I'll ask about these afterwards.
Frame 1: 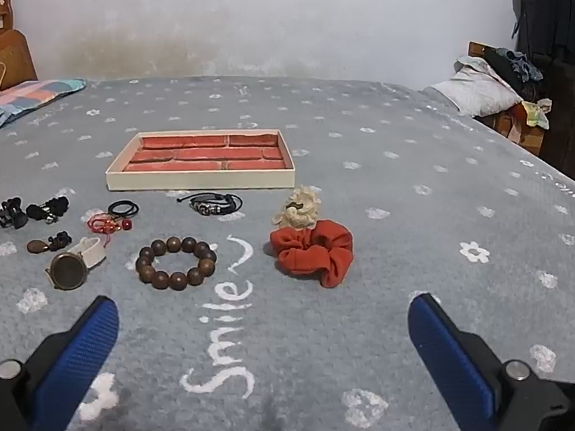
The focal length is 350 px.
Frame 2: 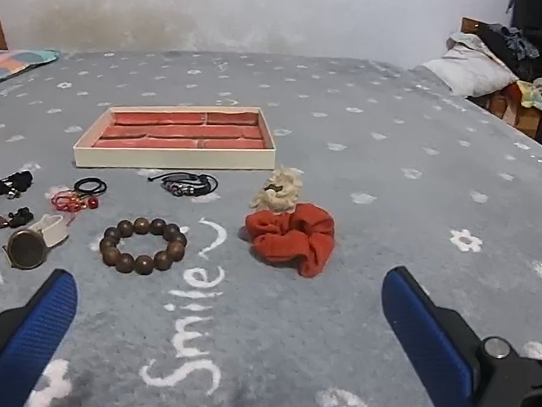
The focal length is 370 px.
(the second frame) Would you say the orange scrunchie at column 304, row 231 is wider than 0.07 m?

yes

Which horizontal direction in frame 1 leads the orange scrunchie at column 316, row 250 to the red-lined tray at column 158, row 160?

left

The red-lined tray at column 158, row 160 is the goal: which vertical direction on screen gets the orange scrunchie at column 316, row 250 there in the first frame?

up

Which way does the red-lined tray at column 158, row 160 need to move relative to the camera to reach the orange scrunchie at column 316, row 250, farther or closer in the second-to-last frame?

closer

